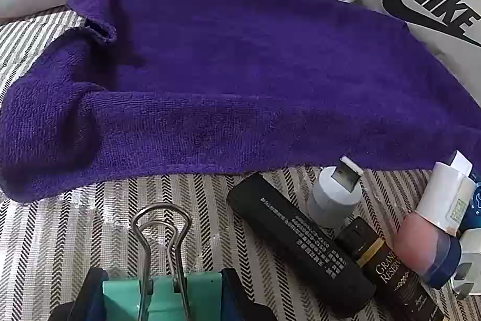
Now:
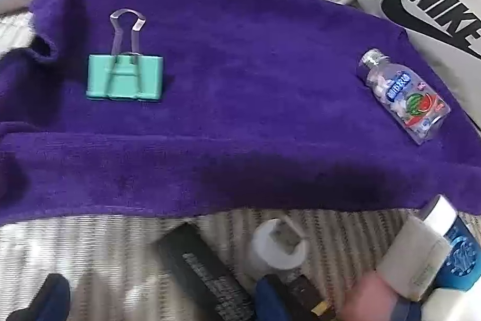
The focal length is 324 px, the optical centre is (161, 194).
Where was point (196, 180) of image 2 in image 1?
[263, 134]
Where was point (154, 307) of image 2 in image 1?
[235, 251]
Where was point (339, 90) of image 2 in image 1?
[357, 75]
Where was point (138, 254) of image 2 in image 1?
[211, 208]
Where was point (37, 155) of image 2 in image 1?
[119, 112]
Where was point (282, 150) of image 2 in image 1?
[331, 108]
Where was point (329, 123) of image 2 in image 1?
[354, 101]
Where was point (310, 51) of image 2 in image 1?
[326, 44]
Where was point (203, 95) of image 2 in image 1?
[245, 77]
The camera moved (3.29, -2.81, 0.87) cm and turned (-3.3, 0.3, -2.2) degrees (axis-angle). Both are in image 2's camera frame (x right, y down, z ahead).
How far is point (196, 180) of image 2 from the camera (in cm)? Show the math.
Same point in image 1: (263, 134)
Lens distortion: small
Without the rotation = (263, 134) rotated by (3.3, -0.3, 2.2) degrees = (265, 119)
Disparity in x = 265 − 196 = 69 px
Pixels from centre = 265 − 161 = 104 px
Depth = (focal length × move right − pixels from centre × move ahead) / disparity = (324 × 3.29 − 104 × 0.87) / 69 = (1065.96 − 90.48) / 69 = 975.48 / 69 = 14.1 cm
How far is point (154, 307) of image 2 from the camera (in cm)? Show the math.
Same point in image 1: (235, 251)
Lens distortion: small
Without the rotation = (235, 251) rotated by (3.3, -0.3, 2.2) degrees = (231, 235)
Disparity in x = 231 − 154 = 77 px
Pixels from centre = 231 − 161 = 70 px
Depth = (focal length × move right − pixels from centre × move ahead) / disparity = (324 × 3.29 − 70 × 0.87) / 77 = (1065.96 − 60.9) / 77 = 1005.06 / 77 = 13.1 cm
